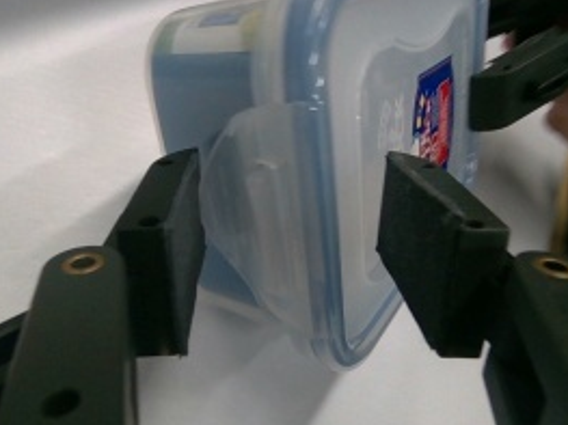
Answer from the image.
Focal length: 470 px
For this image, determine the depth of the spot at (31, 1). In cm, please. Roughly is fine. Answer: It's roughly 16 centimetres from the lens.
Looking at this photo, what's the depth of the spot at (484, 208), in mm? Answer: Roughly 83 millimetres.
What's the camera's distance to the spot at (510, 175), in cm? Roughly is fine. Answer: It's roughly 31 centimetres from the lens.
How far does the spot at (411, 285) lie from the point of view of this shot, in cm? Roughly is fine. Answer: Looks like 9 centimetres.
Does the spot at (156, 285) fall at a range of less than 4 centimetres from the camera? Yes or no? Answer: no
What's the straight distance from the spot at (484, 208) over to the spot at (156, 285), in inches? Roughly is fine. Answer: The distance is about 2 inches.
